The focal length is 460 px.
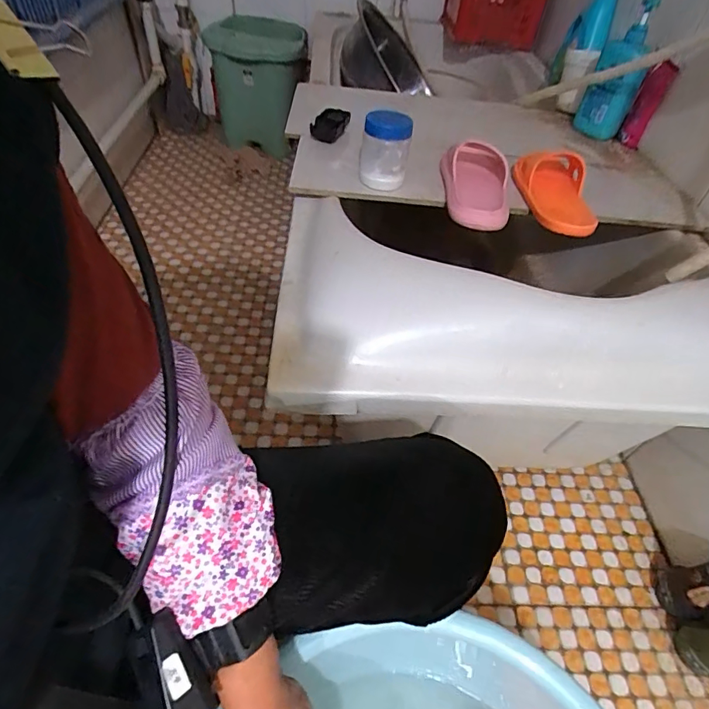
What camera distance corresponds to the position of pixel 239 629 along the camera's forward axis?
317mm

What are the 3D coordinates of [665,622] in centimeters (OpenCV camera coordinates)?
(51.7, 44.6, 76.7)

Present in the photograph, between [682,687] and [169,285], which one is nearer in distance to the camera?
[169,285]

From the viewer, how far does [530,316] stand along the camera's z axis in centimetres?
51.1

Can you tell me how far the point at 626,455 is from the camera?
94.5 cm

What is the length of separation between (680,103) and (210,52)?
131.7cm

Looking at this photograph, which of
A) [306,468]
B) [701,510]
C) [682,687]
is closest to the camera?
[306,468]

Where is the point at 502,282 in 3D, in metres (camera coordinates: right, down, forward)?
(0.168, -0.081, 0.523)

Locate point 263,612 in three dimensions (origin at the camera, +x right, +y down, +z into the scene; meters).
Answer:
(-0.066, 0.188, 0.336)

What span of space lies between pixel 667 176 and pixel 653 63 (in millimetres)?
198

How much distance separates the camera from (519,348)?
505 mm

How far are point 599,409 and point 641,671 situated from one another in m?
0.505

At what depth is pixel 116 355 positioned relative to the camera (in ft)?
0.802

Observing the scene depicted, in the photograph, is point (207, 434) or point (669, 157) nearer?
point (207, 434)

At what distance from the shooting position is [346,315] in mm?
541

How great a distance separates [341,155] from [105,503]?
0.726 metres

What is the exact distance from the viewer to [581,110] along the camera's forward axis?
3.143 feet

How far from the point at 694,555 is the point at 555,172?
2.317 ft

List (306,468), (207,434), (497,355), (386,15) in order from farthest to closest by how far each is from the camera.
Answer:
(386,15), (497,355), (306,468), (207,434)

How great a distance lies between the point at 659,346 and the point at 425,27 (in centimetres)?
157.6

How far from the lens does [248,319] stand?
0.339 m

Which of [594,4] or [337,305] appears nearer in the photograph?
[337,305]

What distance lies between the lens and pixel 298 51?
5.276 feet
